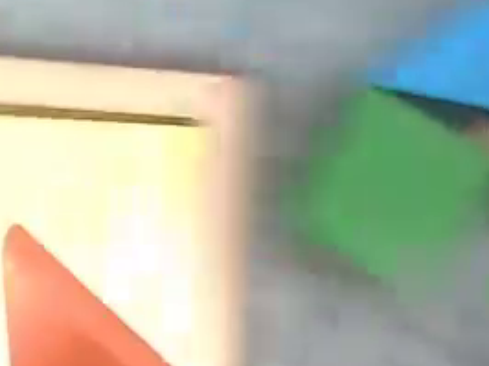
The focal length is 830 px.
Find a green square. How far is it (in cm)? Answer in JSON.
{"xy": [399, 188], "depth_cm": 18.6}
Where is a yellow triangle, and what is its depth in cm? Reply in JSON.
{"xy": [105, 192], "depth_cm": 19.3}
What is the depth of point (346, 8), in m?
0.187
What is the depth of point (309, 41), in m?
0.189
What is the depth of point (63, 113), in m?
0.188
